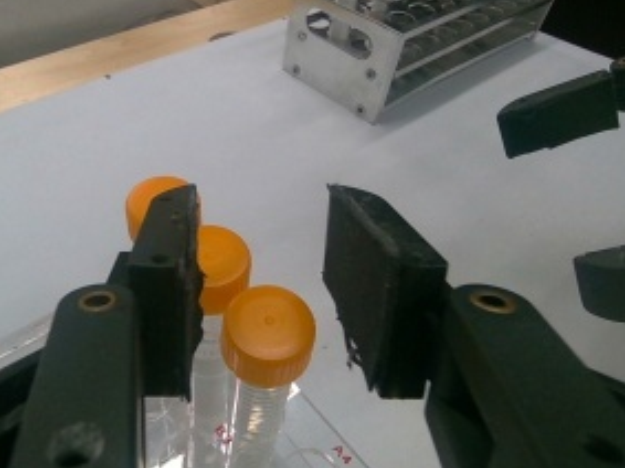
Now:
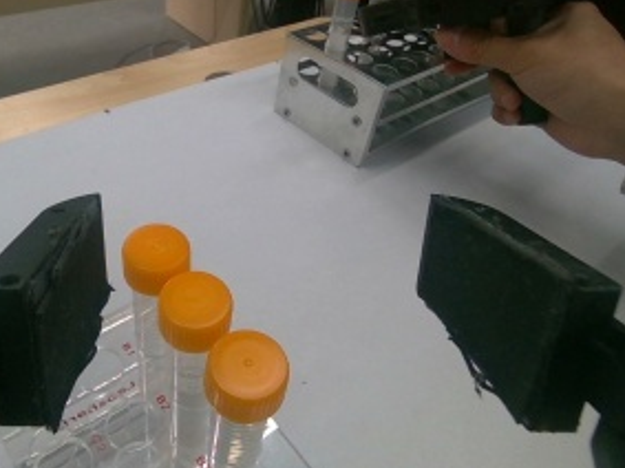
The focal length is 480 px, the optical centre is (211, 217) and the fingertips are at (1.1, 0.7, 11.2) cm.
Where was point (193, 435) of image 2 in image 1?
[210, 404]
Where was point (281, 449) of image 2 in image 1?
[306, 415]
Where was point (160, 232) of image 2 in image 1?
[165, 184]
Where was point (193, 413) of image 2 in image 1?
[209, 381]
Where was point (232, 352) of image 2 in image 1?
[252, 309]
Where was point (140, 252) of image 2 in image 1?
[143, 205]
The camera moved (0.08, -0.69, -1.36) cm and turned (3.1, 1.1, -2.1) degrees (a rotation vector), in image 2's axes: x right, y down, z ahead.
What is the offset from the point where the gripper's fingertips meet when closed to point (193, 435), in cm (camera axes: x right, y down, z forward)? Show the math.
Match in image 1: (210, 404)
Lens distortion: small
Without the rotation = (210, 404) rotated by (-3.1, -1.1, 2.1) degrees = (193, 434)
Parallax in y = 434 - 435 = -1 px, too small to triangulate
Depth ≈ 15.5 cm
Right of the camera = (x - centre x) · depth / focal length = (193 - 211) · 15.5 / 480 = -0.6 cm
Down from the camera = (y - centre y) · depth / focal length = (435 - 217) · 15.5 / 480 = 7.0 cm
Offset = (right, down, depth) - fingertips = (-0.6, 7.0, 15.5) - (1.1, 0.7, 11.2) = (-1.7, 6.3, 4.3) cm
Between the fingers? no
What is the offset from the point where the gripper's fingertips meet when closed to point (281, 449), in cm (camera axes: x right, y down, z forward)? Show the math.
Match in image 1: (306, 415)
Lens distortion: small
Without the rotation = (306, 415) rotated by (-3.1, -1.1, 2.1) degrees = (291, 449)
Parallax in x = 291 - 281 = 10 px
Pixels from centre = 291 - 211 = 80 px
Depth = (focal length · move right - pixels from centre · move ahead) / parallax = (480 · 0.08 - 80 · (-1.36)) / 10 = (38.4 - (-108.8)) / 10 = 147.2 / 10 = 14.7 cm
Right of the camera = (x - centre x) · depth / focal length = (281 - 211) · 14.7 / 480 = 2.1 cm
Down from the camera = (y - centre y) · depth / focal length = (449 - 217) · 14.7 / 480 = 7.1 cm
Offset = (right, down, depth) - fingertips = (2.1, 7.1, 14.7) - (1.1, 0.7, 11.2) = (1.0, 6.4, 3.5) cm
Between the fingers? no
